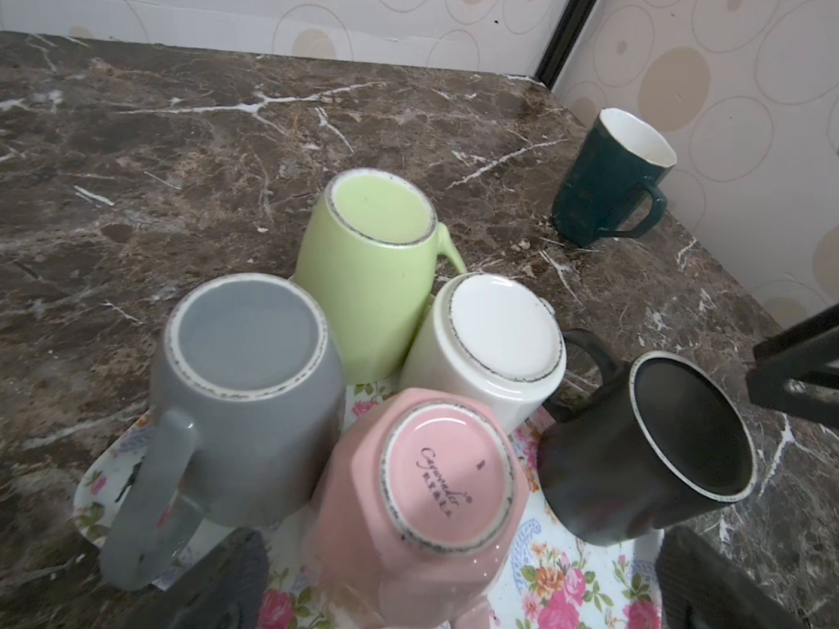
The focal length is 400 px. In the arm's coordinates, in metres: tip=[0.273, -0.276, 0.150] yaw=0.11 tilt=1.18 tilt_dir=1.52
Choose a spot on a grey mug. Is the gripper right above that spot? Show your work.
Grey mug: pixel (247, 378)
Where the gripper would land: (418, 578)
Offset right in the picture ≈ -0.062 m
Offset up in the picture ≈ 0.053 m
Picture right, in the arm's axes = (cos(yaw), sin(yaw)) = (cos(0.11), sin(0.11)) = (0.994, 0.110)
Picture up, in the arm's axes = (-sin(yaw), cos(yaw)) = (-0.110, 0.994)
Move = offset right × picture right + offset up × picture up = -0.062 × (0.994, 0.110) + 0.053 × (-0.110, 0.994) = (-0.067, 0.046) m
Goal = tip + move = (0.273, -0.276) + (-0.067, 0.046) = (0.206, -0.230) m
Length of the move = √((-0.067)² + 0.046²) = 0.081 m
Lined up (within 0.02 m)? 0.081 ≥ 0.02, so no
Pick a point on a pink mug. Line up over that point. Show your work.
Pink mug: pixel (423, 488)
Where the gripper would land: (418, 578)
Offset right in the picture ≈ 0.000 m
Offset up in the picture ≈ 0.023 m
Picture right, in the arm's axes = (cos(yaw), sin(yaw)) = (cos(0.11), sin(0.11)) = (0.994, 0.110)
Picture up, in the arm's axes = (-sin(yaw), cos(yaw)) = (-0.110, 0.994)
Move = offset right × picture right + offset up × picture up = 0.000 × (0.994, 0.110) + 0.023 × (-0.110, 0.994) = (-0.003, 0.023) m
Goal = tip + move = (0.273, -0.276) + (-0.003, 0.023) = (0.270, -0.253) m
Length of the move = √((-0.003)² + 0.023²) = 0.023 m
Already lined up (within 0.02 m)? 0.023 ≥ 0.02, so no
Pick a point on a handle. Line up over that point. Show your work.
Handle: pixel (143, 543)
Where the gripper would land: (418, 578)
Offset right in the picture ≈ -0.084 m
Offset up in the picture ≈ 0.014 m
Picture right, in the arm's axes = (cos(yaw), sin(yaw)) = (cos(0.11), sin(0.11)) = (0.994, 0.110)
Picture up, in the arm's axes = (-sin(yaw), cos(yaw)) = (-0.110, 0.994)
Move = offset right × picture right + offset up × picture up = -0.084 × (0.994, 0.110) + 0.014 × (-0.110, 0.994) = (-0.085, 0.005) m
Goal = tip + move = (0.273, -0.276) + (-0.085, 0.005) = (0.188, -0.271) m
Length of the move = √((-0.085)² + 0.005²) = 0.085 m
Already lined up (within 0.02 m)? 0.085 ≥ 0.02, so no
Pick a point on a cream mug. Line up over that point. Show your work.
Cream mug: pixel (486, 351)
Where the gripper would land: (418, 578)
Offset right in the picture ≈ 0.038 m
Offset up in the picture ≈ 0.099 m
Picture right, in the arm's axes = (cos(yaw), sin(yaw)) = (cos(0.11), sin(0.11)) = (0.994, 0.110)
Picture up, in the arm's axes = (-sin(yaw), cos(yaw)) = (-0.110, 0.994)
Move = offset right × picture right + offset up × picture up = 0.038 × (0.994, 0.110) + 0.099 × (-0.110, 0.994) = (0.027, 0.103) m
Goal = tip + move = (0.273, -0.276) + (0.027, 0.103) = (0.300, -0.173) m
Length of the move = √(0.027² + 0.103²) = 0.106 m
Already lined up (within 0.02 m)? 0.106 ≥ 0.02, so no
